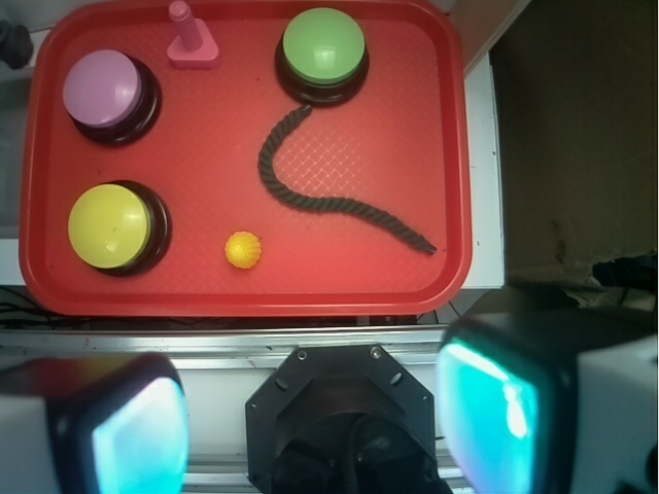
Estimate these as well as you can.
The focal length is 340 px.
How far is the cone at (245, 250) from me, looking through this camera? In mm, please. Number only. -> 270
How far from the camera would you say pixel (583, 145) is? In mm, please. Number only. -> 260
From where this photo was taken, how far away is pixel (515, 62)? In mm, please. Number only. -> 298
